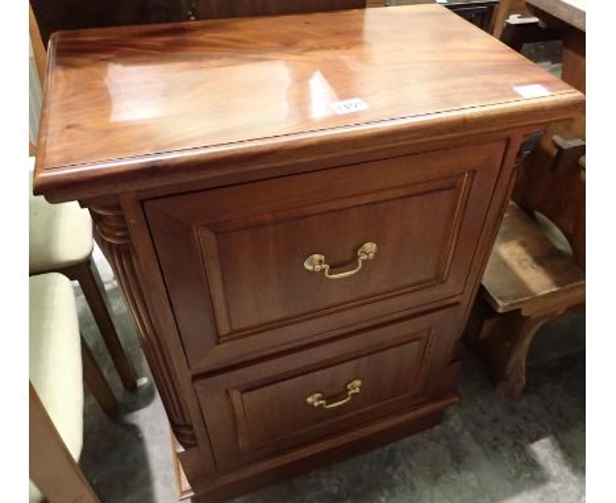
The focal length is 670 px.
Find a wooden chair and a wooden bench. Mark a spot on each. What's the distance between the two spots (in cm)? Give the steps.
Wooden chair: at (71, 246), depth ≈ 127.2 cm
Wooden bench: at (532, 269), depth ≈ 134.1 cm
Gap in the image plane ≈ 90.4 cm
Depth gap = 134.1 − 127.2 = 6.9 cm
Distance = √(gap in the image plane² + depth gap²) = √(90.4² + 6.9²) = 90.7 cm
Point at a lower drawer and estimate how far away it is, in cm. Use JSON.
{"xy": [324, 389], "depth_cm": 119.6}
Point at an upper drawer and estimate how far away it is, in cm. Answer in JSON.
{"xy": [329, 223], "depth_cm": 94.8}
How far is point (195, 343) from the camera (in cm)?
100.1
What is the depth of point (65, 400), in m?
1.019
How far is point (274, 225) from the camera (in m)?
0.923
